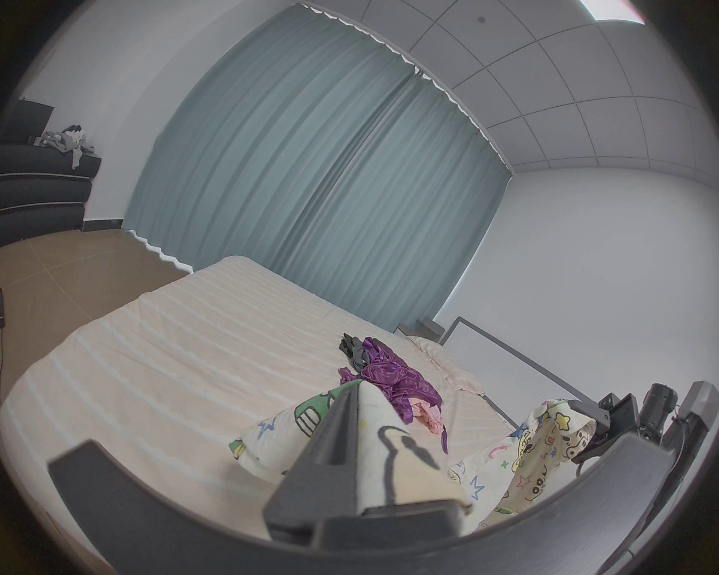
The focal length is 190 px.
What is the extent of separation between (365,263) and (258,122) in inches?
60.61

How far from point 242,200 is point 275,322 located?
1.200 metres

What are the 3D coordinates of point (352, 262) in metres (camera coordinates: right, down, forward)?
(-0.047, -0.217, 1.713)

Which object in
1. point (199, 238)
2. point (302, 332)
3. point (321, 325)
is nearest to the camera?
point (302, 332)

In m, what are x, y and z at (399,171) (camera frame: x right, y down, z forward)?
(0.373, -1.048, 1.583)

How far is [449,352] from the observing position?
1744 mm

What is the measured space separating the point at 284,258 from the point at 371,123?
1.417 meters

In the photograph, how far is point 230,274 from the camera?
33.59 inches

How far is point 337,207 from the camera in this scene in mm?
1541

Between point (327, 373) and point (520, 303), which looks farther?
point (520, 303)

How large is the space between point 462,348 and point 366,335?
1.060 meters

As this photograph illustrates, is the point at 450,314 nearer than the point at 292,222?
No

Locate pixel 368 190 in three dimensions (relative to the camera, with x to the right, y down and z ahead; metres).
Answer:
(0.086, -0.832, 1.562)

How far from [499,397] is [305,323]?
58.05 inches

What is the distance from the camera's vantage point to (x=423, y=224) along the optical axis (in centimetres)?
179.3

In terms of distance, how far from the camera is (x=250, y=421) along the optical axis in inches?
11.55

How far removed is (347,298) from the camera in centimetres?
179.6

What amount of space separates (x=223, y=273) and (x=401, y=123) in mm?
1898

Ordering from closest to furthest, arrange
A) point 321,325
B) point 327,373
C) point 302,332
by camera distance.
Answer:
1. point 327,373
2. point 302,332
3. point 321,325

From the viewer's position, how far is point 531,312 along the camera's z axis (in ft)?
4.046

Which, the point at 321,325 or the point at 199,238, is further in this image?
the point at 199,238

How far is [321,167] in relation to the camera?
1.420m

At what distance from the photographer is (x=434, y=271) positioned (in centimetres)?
198.8
